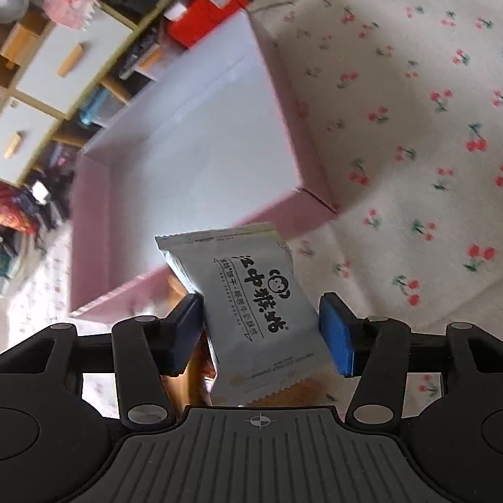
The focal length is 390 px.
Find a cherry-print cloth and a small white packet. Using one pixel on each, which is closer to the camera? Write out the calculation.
Cherry-print cloth: at (499, 175), depth ≈ 17.3 cm
Small white packet: at (267, 343), depth ≈ 11.4 cm
Compare the depths: 11.4 < 17.3
Closer to the camera: small white packet
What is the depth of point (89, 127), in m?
1.24
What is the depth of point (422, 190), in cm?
20.0
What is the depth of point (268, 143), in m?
0.29
